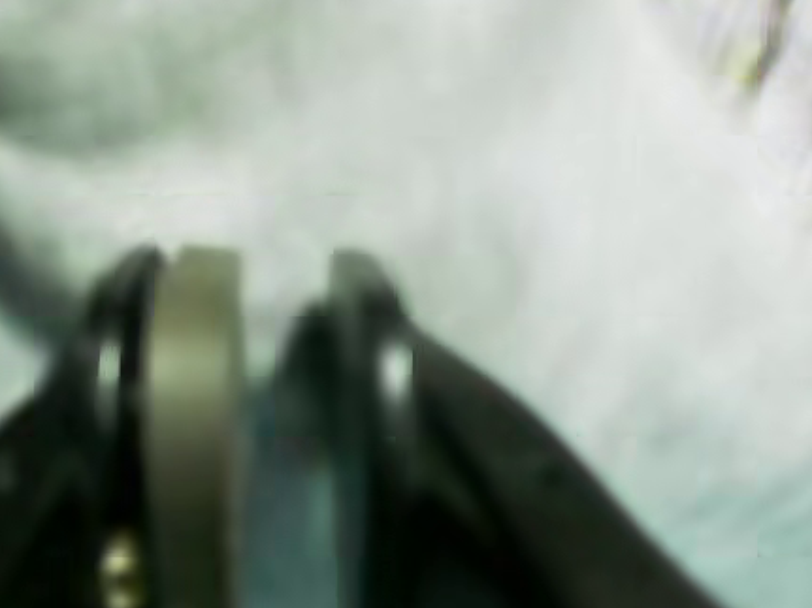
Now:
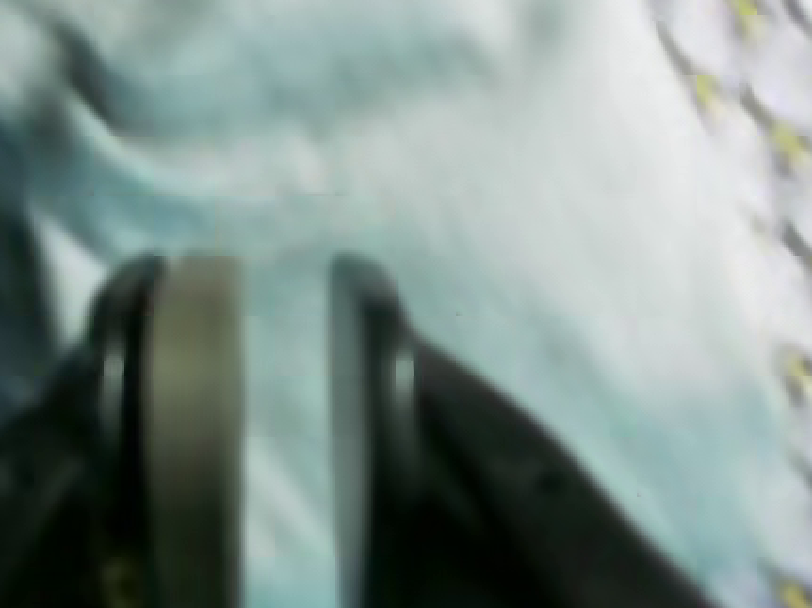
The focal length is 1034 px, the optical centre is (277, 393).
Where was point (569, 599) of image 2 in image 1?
on the gripper
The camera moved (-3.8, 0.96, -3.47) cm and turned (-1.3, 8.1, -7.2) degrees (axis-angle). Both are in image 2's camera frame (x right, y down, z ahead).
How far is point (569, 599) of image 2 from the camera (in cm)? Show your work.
Same point in image 1: it moves with the camera, so can't triangulate
Depth by eye ≈ 6.8 cm
